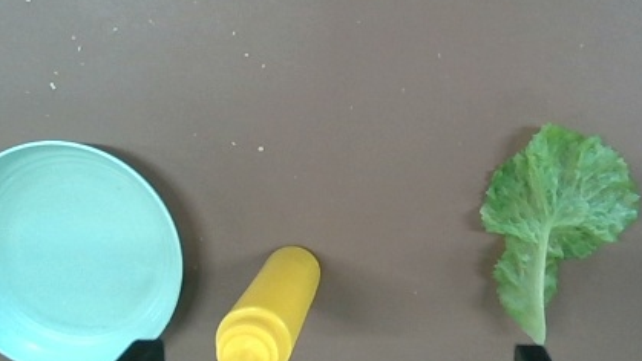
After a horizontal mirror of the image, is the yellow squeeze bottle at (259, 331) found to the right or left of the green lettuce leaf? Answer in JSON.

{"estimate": "right"}

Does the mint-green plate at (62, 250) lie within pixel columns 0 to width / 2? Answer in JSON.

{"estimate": "yes"}

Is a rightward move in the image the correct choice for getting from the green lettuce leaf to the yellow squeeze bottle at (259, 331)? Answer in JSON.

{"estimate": "no"}

